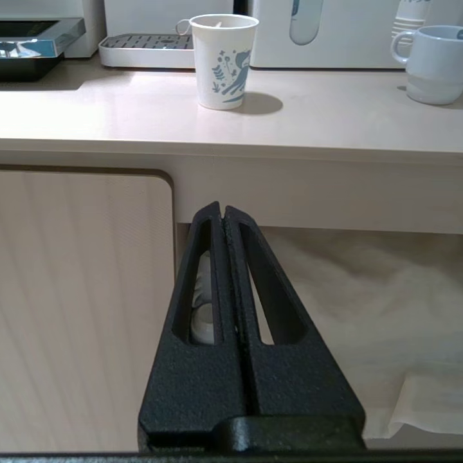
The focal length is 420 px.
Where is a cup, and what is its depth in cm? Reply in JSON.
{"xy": [447, 52], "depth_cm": 45.7}
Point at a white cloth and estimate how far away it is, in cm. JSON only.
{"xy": [456, 316], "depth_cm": 68.1}
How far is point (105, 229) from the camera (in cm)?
48.4
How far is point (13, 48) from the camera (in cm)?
51.0
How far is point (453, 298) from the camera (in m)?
0.673
